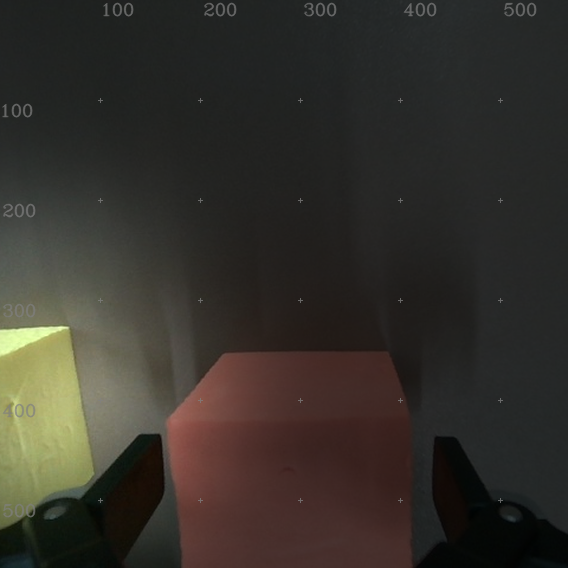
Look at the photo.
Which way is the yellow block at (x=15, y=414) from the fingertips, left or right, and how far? left by 0.087 m
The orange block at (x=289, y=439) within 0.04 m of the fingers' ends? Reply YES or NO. NO
